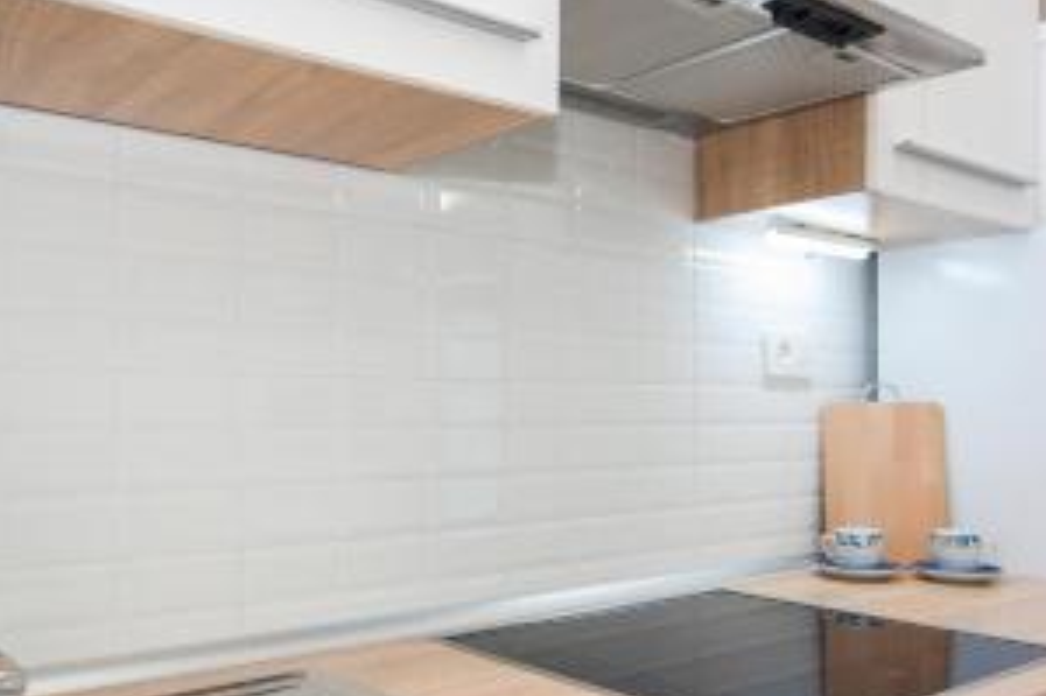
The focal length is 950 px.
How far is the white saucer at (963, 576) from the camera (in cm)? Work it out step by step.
Edge pixels: (915, 574), (1002, 575)
True size ≈ 15.0 cm
Apparent size = √((1002 − 915)² + (575 − 574)²) = 87 px
Depth = focal length × true size / apparent size = 950 × 15.0 / 87 = 163.8 cm
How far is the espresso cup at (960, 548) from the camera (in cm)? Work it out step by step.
Edge pixels: (929, 549), (987, 549)
True size ≈ 10.2 cm
Apparent size = 987 − 929 = 58 px
Depth = focal length × true size / apparent size = 950 × 10.2 / 58 = 167.1 cm
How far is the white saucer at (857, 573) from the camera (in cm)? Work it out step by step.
Edge pixels: (813, 571), (914, 571)
True size ≈ 17.6 cm
Apparent size = 914 − 813 = 101 px
Depth = focal length × true size / apparent size = 950 × 17.6 / 101 = 165.5 cm
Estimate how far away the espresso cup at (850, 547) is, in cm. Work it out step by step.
Edge pixels: (821, 547), (884, 547)
True size ≈ 11.2 cm
Apparent size = 884 − 821 = 63 px
Depth = focal length × true size / apparent size = 950 × 11.2 / 63 = 168.9 cm
